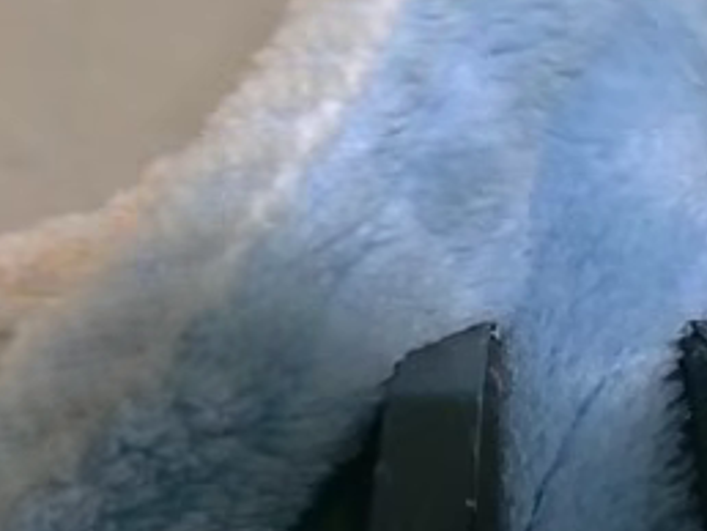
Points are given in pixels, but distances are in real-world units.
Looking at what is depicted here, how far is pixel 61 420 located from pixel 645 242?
0.057 meters

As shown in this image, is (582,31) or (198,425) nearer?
(198,425)

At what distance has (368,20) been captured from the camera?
107 millimetres

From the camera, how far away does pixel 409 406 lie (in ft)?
0.269

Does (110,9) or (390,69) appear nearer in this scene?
(390,69)

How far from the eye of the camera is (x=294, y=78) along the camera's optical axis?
0.103 meters

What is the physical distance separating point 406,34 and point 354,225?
23 millimetres

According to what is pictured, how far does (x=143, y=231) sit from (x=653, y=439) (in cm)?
4.7

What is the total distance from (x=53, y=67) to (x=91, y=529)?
3.38 inches

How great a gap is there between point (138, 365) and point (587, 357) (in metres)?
0.042

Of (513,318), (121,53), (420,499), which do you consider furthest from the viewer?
(121,53)

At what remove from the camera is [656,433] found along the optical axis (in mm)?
94

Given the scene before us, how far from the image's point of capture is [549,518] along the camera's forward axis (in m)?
0.087

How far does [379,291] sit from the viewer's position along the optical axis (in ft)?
0.310

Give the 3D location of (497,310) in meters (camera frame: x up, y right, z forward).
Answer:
(-0.004, 0.014, 0.101)

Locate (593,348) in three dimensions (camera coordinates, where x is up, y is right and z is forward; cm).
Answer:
(-0.8, 2.3, 10.0)

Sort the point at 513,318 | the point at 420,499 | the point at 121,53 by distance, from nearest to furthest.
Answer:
the point at 420,499 < the point at 513,318 < the point at 121,53

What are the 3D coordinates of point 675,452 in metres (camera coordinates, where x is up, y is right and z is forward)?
(-0.017, 0.028, 0.093)

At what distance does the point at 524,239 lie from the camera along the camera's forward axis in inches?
4.11

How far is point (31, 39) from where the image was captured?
0.150 metres

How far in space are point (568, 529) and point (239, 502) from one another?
0.027 metres

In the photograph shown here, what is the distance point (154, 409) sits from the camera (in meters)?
0.079

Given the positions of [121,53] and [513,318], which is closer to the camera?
[513,318]
